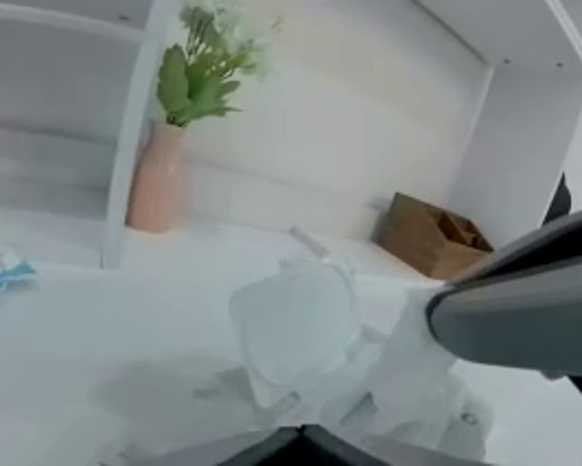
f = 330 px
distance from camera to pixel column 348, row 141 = 60 centimeters
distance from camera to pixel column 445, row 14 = 56 centimeters
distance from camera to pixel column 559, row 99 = 54 centimeters
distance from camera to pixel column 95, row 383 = 15 centimeters
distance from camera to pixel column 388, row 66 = 58 centimeters
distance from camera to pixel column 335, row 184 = 61 centimeters
